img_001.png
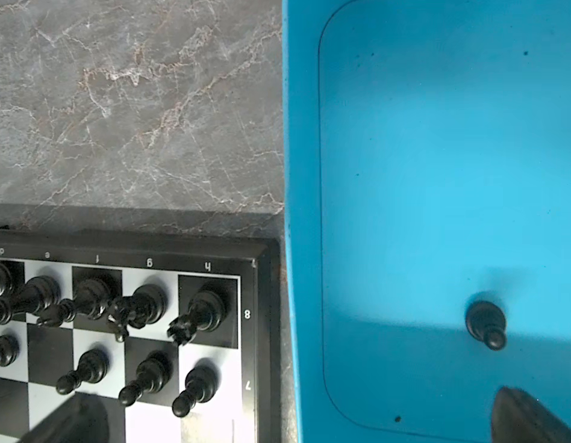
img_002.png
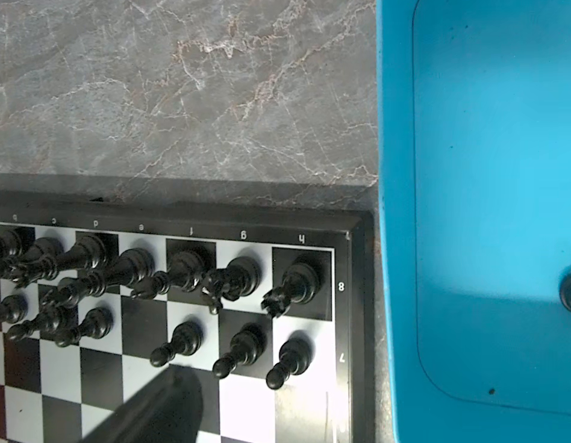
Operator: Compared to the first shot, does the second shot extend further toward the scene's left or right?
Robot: left
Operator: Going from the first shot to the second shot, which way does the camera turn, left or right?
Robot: left
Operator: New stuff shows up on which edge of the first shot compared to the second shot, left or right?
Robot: right
